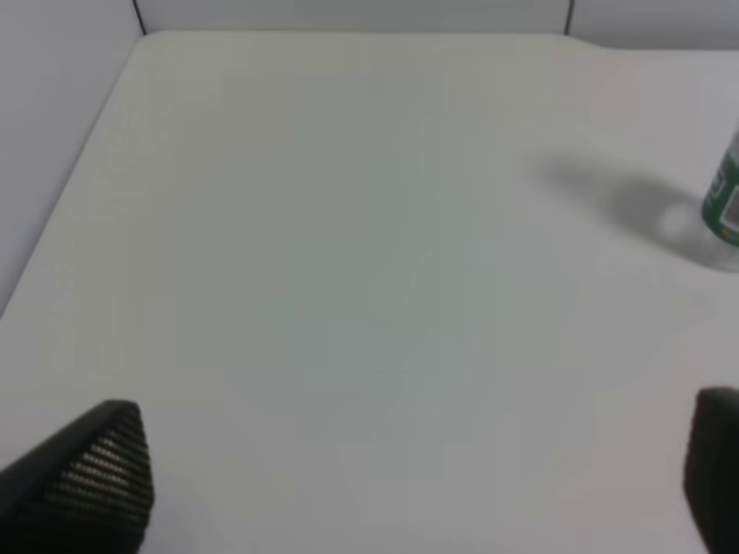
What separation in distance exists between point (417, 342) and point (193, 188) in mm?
211

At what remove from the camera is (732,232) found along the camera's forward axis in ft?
1.36

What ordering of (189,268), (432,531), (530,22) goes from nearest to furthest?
1. (432,531)
2. (189,268)
3. (530,22)

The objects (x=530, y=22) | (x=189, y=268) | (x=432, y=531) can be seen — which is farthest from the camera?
(x=530, y=22)

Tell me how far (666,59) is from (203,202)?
40.9cm

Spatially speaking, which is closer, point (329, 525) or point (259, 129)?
point (329, 525)

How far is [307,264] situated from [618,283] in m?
0.19

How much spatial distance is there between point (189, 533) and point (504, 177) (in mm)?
314

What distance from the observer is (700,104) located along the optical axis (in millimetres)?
556

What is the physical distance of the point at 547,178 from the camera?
0.50 metres

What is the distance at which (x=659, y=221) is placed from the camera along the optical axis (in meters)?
0.46

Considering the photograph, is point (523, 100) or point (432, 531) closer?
point (432, 531)

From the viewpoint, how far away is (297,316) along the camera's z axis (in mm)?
416

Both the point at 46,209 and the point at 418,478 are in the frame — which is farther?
the point at 46,209

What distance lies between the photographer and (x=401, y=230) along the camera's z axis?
46.6cm

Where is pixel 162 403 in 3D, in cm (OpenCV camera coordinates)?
(-11.0, 7.0, 37.6)

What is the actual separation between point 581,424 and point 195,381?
0.20 meters

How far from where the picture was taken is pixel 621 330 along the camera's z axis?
0.40 metres

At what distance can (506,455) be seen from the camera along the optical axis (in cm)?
34.8

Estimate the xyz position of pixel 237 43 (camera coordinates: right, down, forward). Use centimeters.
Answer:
(-12.1, -21.2, 65.2)

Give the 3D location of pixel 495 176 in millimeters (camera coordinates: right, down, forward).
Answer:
(92, -70, 504)

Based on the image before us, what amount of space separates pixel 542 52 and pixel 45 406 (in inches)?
19.08

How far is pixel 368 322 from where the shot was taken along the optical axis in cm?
41.1
